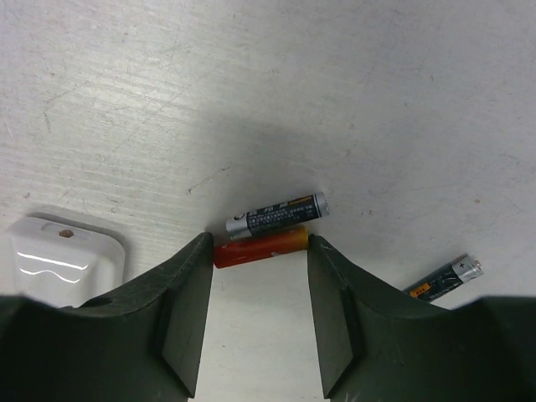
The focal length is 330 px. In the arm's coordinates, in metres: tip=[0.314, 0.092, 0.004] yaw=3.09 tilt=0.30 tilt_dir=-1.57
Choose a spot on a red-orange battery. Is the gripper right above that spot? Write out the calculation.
Red-orange battery: pixel (235, 253)
Going straight down, the gripper lands at: (259, 241)
Gap right in the picture ≈ -0.010 m
Gap up in the picture ≈ -0.001 m
Picture right, in the arm's axes = (cos(yaw), sin(yaw)) = (cos(3.09), sin(3.09)) = (-0.999, 0.052)
Picture up, in the arm's axes = (-sin(yaw), cos(yaw)) = (-0.052, -0.999)
Move = gap right × picture right + gap up × picture up = -0.010 × (-0.999, 0.052) + (-0.001) × (-0.052, -0.999) = (0.010, 0.000) m
New position = tip + move = (0.314, 0.092) + (0.010, 0.000) = (0.324, 0.092) m
Distance to move = √(0.010² + 0.000²) = 0.010 m
Lined up (within 0.02 m)? 0.010 < 0.02, so yes
